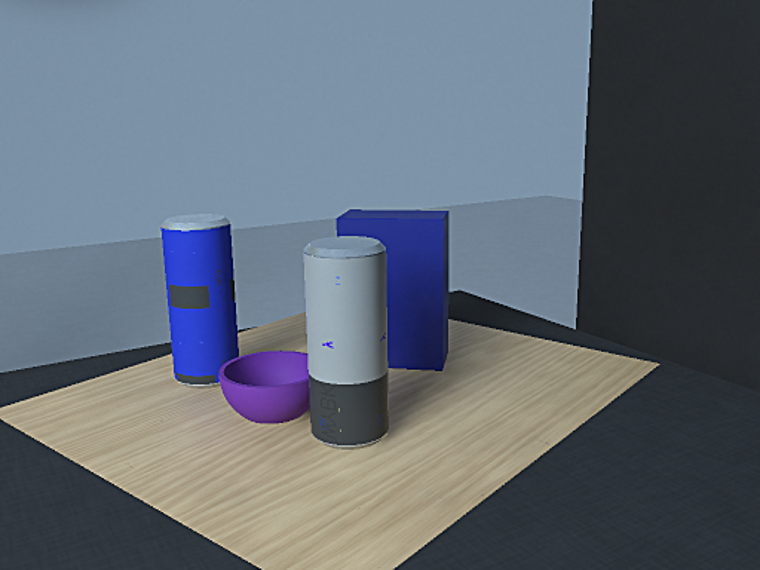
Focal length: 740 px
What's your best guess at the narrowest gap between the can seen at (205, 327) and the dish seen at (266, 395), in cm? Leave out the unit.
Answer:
3
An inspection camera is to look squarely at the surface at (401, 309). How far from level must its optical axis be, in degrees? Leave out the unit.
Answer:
0
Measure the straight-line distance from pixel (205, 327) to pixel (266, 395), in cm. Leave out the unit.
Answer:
10
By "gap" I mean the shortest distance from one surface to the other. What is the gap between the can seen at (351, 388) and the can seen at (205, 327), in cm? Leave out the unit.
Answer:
11
